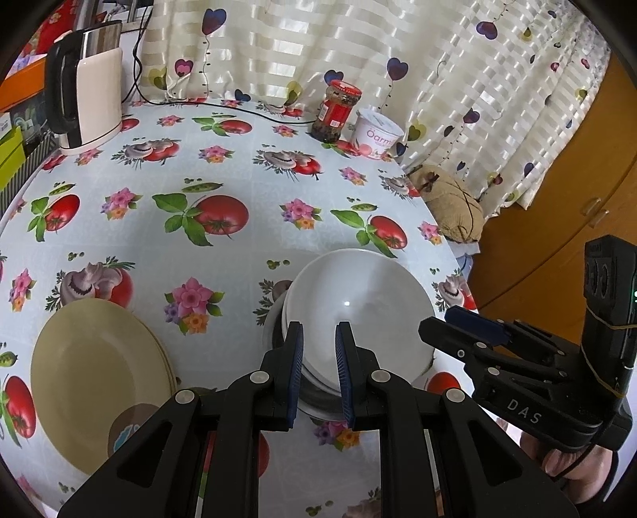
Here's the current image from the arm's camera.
Check which of point (408, 160) and point (149, 305) is farther from the camera.
=> Point (408, 160)
How much is the distance from point (162, 136) to point (248, 212)?
=> ~25.0 cm
Figure out whether point (162, 179) or point (162, 136) is nearer the camera.
=> Point (162, 179)
Determine whether point (411, 282) or point (376, 194) is closer to the camera.
=> Point (411, 282)
